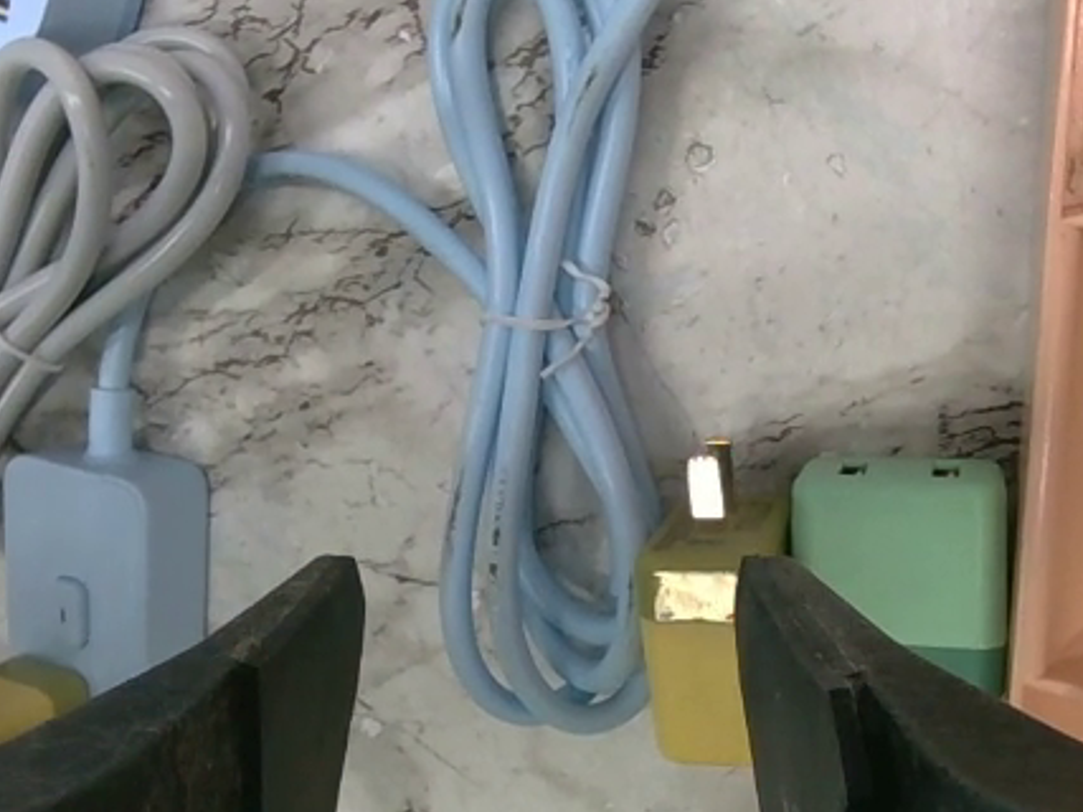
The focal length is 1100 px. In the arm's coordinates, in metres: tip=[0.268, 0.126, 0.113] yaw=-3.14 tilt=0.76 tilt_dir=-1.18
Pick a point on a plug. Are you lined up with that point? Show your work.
Plug: pixel (105, 513)
Where the gripper would land, going straight down: (695, 464)
Error right in the image ~ -0.142 m
Error up in the image ~ -0.020 m
Image right, in the arm's axes = (cos(yaw), sin(yaw)) = (cos(-3.14), sin(-3.14)) = (-1.000, -0.002)
Image up, in the arm's axes = (-sin(yaw), cos(yaw)) = (0.002, -1.000)
Move = error right * image right + error up * image up = -0.142 * (-1.000, -0.002) + (-0.020) * (0.002, -1.000) = (0.142, 0.020) m
Goal = tip + move = (0.268, 0.126) + (0.142, 0.020) = (0.410, 0.146) m
Length of the move = sqrt(0.142**2 + 0.020**2) = 0.143 m
Lined up (within 0.02 m)? 0.143 >= 0.02, so no
